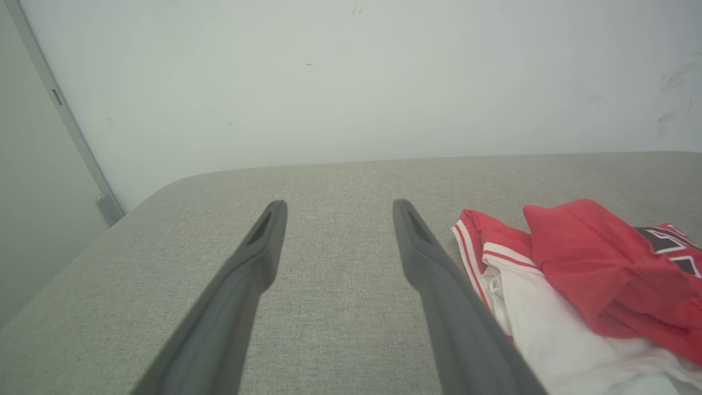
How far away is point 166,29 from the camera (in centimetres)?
54.7

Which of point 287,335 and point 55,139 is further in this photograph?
point 55,139

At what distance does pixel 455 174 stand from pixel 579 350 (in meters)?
0.28

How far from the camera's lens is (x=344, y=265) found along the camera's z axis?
0.27 metres

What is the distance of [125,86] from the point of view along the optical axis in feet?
2.00

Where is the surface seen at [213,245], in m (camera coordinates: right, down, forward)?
(-0.160, 0.066, 0.306)

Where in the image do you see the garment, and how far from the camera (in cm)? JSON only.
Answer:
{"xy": [593, 274], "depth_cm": 17.5}

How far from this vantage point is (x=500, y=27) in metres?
0.53

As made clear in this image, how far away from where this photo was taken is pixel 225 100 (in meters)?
0.62

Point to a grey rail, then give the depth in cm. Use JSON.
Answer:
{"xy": [66, 120], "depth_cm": 62.8}

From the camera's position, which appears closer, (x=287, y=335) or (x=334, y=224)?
(x=287, y=335)

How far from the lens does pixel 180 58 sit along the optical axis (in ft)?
1.89

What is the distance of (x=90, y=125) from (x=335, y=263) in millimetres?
805

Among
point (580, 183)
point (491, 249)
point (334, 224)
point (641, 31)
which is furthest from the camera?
point (641, 31)

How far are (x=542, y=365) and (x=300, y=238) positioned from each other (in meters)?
0.23

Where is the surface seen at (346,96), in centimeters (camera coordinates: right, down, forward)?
(-1.0, -20.9, 60.5)

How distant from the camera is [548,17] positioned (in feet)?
1.71

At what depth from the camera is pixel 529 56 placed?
556 millimetres

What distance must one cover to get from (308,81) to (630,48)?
2.309 ft
